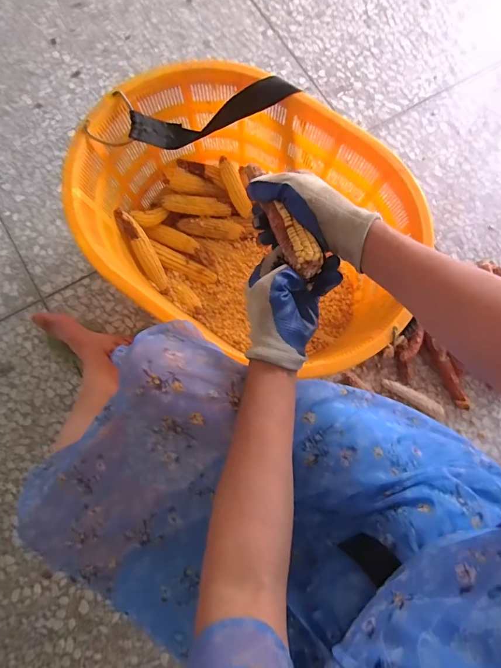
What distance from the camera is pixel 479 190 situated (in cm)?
100.1

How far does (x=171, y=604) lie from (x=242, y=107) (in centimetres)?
80.6

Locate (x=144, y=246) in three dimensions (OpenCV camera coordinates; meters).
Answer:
(-0.230, -0.188, 0.791)

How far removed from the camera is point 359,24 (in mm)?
1118

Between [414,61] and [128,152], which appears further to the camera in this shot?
[414,61]

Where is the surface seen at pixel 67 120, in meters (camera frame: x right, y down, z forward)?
(-0.522, -0.608, 1.047)

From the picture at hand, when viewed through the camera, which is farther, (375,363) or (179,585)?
(375,363)

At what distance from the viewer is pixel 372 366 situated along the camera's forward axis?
885mm

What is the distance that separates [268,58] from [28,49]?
0.713m

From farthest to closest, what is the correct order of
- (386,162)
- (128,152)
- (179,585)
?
1. (128,152)
2. (386,162)
3. (179,585)

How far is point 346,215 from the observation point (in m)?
0.366

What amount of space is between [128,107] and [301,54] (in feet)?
2.289

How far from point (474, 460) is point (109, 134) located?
0.775 m

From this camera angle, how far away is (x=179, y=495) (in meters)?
0.409

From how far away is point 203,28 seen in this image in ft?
3.675

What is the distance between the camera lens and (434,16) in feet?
3.720

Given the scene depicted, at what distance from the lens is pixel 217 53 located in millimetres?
1105

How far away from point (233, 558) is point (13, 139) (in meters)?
1.213

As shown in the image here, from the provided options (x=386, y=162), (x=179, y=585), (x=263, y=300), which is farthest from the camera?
(x=386, y=162)

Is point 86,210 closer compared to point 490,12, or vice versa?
point 86,210

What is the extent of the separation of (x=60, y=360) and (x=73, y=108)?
73.2 centimetres

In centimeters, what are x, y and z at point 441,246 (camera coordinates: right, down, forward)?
(51.4, -23.3, 97.3)

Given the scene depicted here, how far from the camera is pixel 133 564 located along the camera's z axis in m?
0.421
